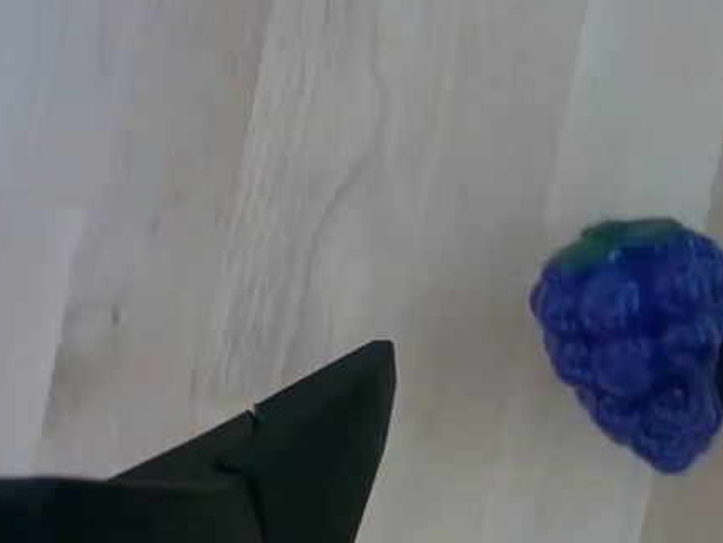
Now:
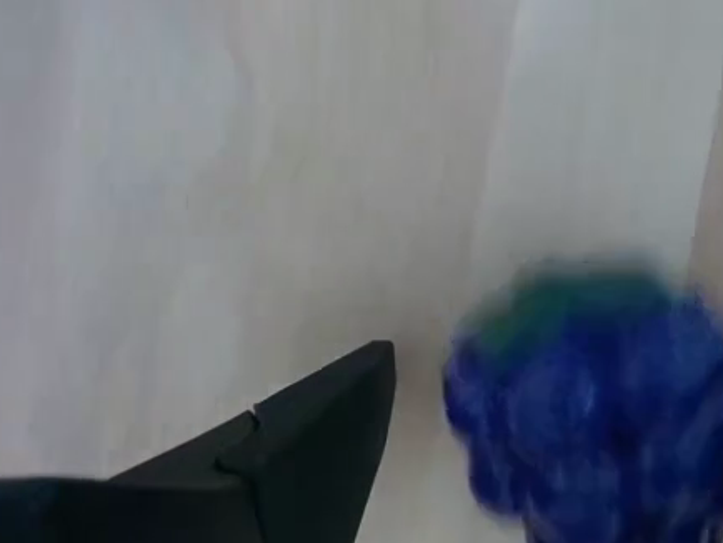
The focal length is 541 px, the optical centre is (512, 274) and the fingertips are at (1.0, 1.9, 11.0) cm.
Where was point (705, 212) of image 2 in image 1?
[718, 195]
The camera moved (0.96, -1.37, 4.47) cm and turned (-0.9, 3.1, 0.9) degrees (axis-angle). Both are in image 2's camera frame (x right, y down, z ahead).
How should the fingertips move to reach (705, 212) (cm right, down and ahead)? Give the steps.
Same point in image 1: (718, 195)
Lens distortion: small
Without the rotation = (718, 195) rotated by (0.9, -3.1, -0.9) degrees = (684, 185)
Shift in y = 185 − 212 = -27 px
Pixels from centre = 185 − 274 = -89 px
Depth = (focal length × move down − pixels from centre × move ahead) / shift = (541 × (-1.37) − (-89) × 4.47) / (-27) = (-741.17 − (-397.83)) / (-27) = -343.34 / (-27) = 12.7 cm
Right of the camera = (x − centre x) × depth / focal length = (705 − 512) × 12.7 / 541 = 4.5 cm
Down from the camera = (y − centre y) × depth / focal length = (212 − 274) × 12.7 / 541 = -1.5 cm
From the fingertips = (right, down, depth) − fingertips = (4.5, -1.5, 12.7) − (1.0, 1.9, 11.0) = (3.5, -3.4, 1.7) cm
Between the fingers? no
